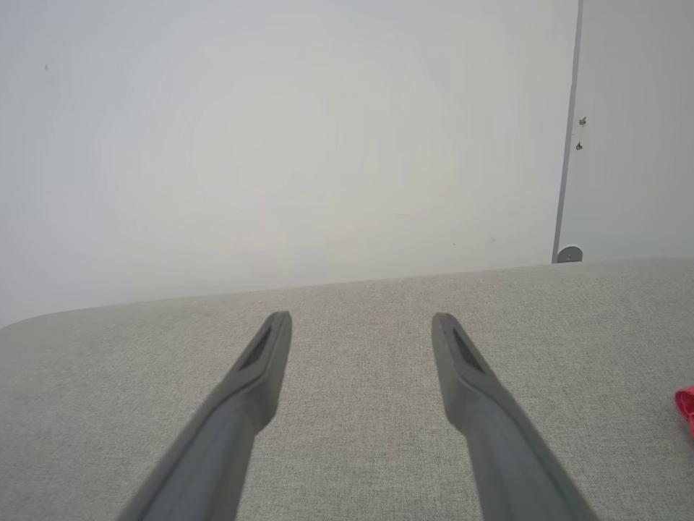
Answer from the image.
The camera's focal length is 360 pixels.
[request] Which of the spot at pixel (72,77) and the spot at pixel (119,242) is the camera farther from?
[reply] That's the spot at pixel (119,242).
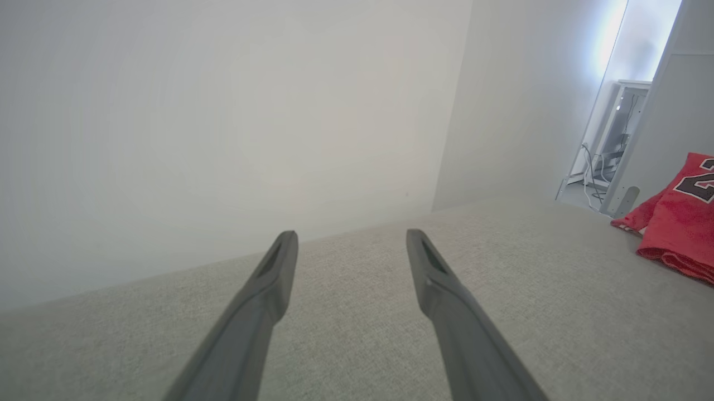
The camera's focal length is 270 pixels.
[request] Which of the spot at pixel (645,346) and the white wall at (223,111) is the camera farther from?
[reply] That's the white wall at (223,111).
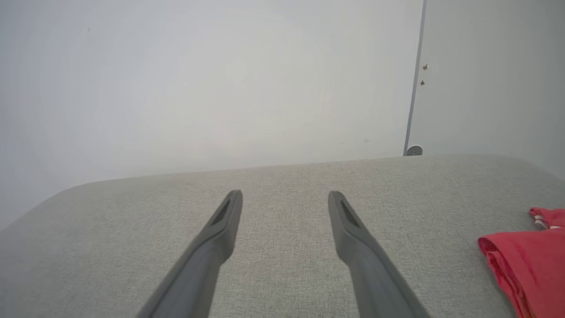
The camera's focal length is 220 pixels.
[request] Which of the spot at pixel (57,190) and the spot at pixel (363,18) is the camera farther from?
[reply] That's the spot at pixel (57,190).
